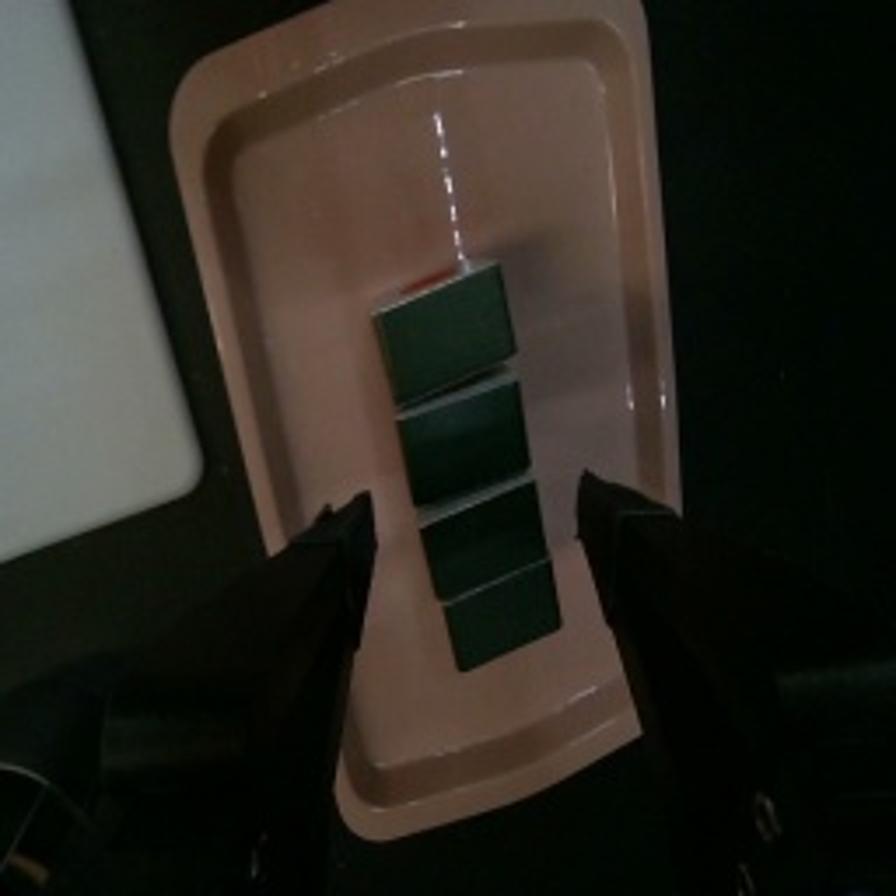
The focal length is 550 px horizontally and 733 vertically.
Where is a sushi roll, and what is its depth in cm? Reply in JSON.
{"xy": [467, 474], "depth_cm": 15.8}
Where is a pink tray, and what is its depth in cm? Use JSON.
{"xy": [281, 351], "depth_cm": 18.1}
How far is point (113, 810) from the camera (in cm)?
7.0
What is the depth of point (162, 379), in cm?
17.4
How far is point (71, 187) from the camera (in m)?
0.158
